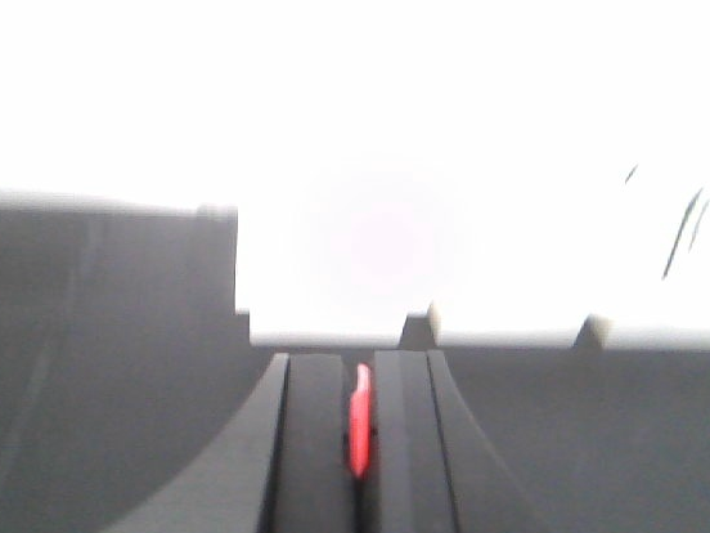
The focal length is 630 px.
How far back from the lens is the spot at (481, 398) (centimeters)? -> 49.8 centimeters
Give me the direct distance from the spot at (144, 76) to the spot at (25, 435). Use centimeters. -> 33.6 centimeters
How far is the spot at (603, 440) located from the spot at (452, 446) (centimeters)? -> 43.3 centimeters
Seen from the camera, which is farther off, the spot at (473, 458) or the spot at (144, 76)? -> The spot at (144, 76)
